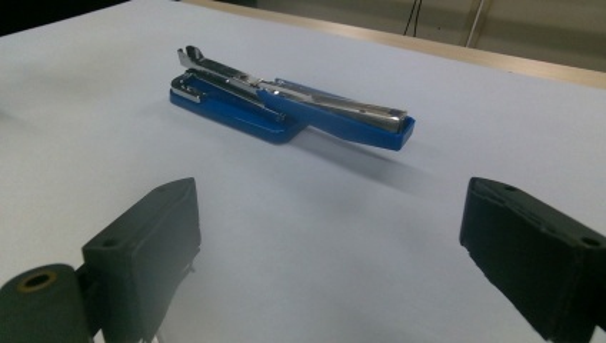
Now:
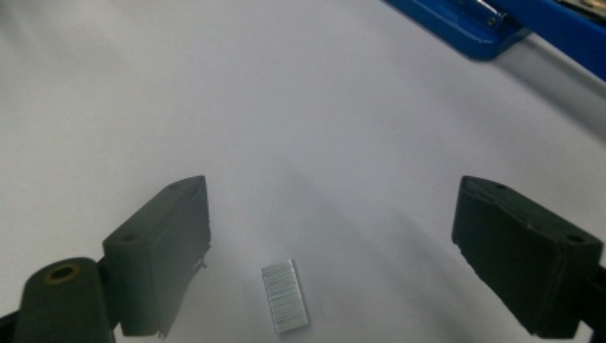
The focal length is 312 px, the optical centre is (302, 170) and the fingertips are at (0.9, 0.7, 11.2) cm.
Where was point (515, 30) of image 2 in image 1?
[294, 123]
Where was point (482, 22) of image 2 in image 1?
[273, 121]
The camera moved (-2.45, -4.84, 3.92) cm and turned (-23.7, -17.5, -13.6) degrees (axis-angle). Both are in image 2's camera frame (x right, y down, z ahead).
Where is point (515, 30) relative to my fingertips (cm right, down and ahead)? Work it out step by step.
In image 1: (294, 123)
Lens distortion: small
With the camera's turn undone = (294, 123) rotated by (23.7, 17.5, 13.6) degrees = (432, -21)
Shift in x = 432 − 515 = -83 px
Pixels from centre = 432 − 302 = 130 px
Depth = (focal length × move right − pixels from centre × move ahead) / shift = (312 × (-2.45) − 130 × 3.92) / (-83) = (-764.4 − 509.6) / (-83) = -1274 / (-83) = 15.3 cm
Right of the camera ≈ 10.6 cm
Down from the camera ≈ -7.0 cm
From the fingertips = (right, down, depth) − fingertips = (10.6, -7.0, 15.3) − (0.9, 0.7, 11.2) = (9.7, -7.7, 4.1) cm
Is that point where the fingertips would close? no
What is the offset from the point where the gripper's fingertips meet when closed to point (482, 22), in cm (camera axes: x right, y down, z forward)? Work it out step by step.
In image 1: (273, 121)
Lens distortion: small
With the camera's turn undone = (273, 121) rotated by (23.7, 17.5, 13.6) degrees = (406, -27)
Shift in x = 406 − 482 = -76 px
Pixels from centre = 406 − 302 = 104 px
Depth = (focal length × move right − pixels from centre × move ahead) / shift = (312 × (-2.45) − 104 × 3.92) / (-76) = (-764.4 − 407.68) / (-76) = -1172.08 / (-76) = 15.4 cm
Right of the camera = (x − centre x) × depth / focal length = (482 − 302) × 15.4 / 312 = 8.9 cm
Down from the camera = (y − centre y) × depth / focal length = (22 − 170) × 15.4 / 312 = -7.3 cm
From the fingertips = (right, down, depth) − fingertips = (8.9, -7.3, 15.4) − (0.9, 0.7, 11.2) = (8.0, -8.0, 4.2) cm
Is that point where the fingertips would close? no
